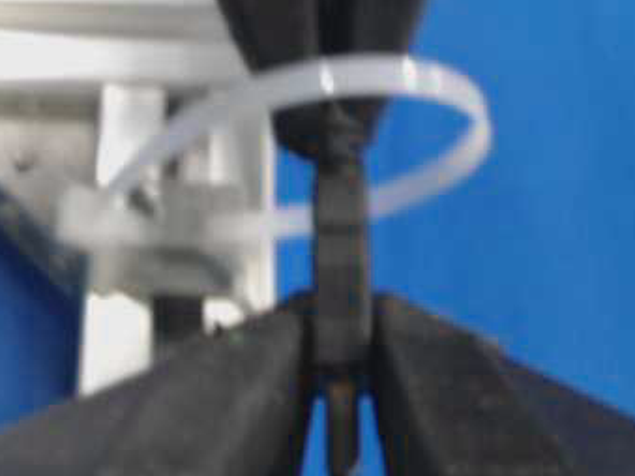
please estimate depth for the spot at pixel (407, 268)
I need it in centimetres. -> 22
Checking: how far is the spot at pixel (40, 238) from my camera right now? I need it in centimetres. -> 20
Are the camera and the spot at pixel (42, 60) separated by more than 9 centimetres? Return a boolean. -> True
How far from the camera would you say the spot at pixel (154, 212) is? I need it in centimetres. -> 18
